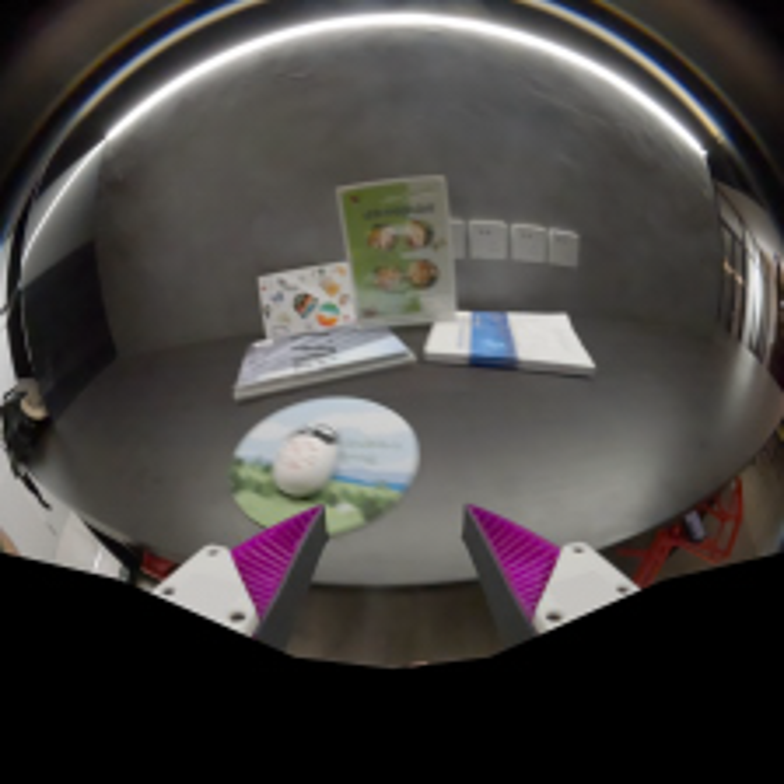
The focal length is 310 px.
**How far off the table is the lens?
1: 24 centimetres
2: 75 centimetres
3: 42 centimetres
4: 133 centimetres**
1

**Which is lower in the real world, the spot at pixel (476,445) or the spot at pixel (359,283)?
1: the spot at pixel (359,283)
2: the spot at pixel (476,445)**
2

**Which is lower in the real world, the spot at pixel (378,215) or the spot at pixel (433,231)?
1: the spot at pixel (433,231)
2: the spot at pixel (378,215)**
1

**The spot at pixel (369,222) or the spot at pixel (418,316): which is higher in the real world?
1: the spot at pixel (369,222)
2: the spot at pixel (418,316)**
1

